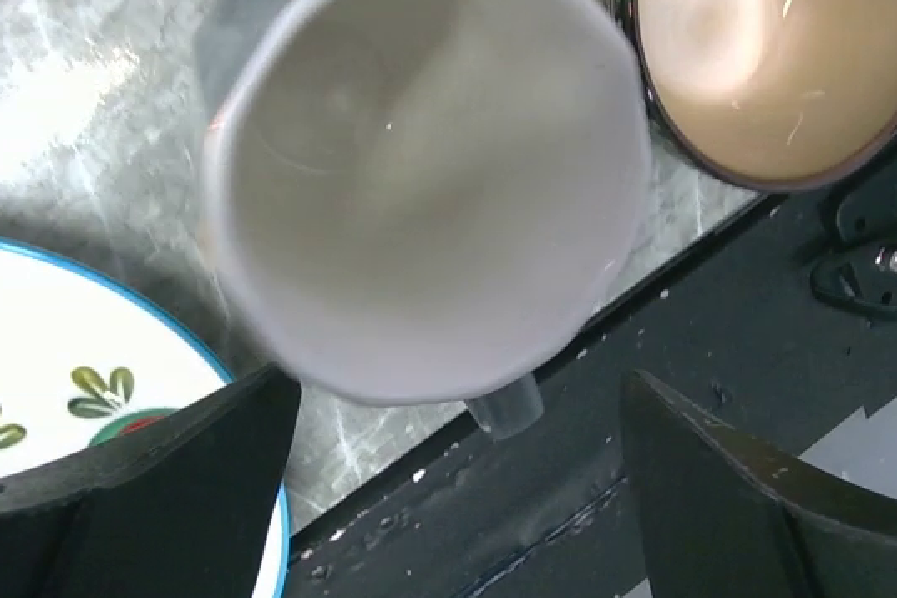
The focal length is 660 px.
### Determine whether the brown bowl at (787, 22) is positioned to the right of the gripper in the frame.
Yes

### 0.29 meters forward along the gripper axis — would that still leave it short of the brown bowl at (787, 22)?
No

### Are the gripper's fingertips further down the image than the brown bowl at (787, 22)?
Yes

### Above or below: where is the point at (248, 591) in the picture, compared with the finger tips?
Below

